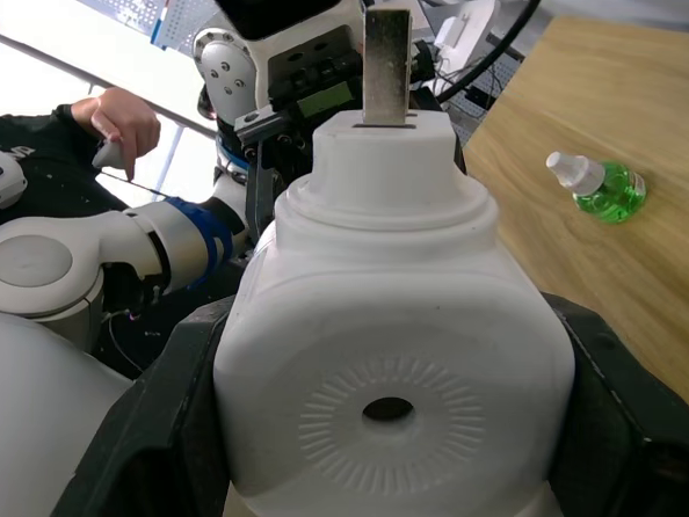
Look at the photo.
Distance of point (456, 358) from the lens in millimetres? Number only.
67
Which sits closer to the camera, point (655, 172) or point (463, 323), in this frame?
point (463, 323)
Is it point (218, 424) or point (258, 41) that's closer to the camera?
point (218, 424)
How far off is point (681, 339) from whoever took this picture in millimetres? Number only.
283
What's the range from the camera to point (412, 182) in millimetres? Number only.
65
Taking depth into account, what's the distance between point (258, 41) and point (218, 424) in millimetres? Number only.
132
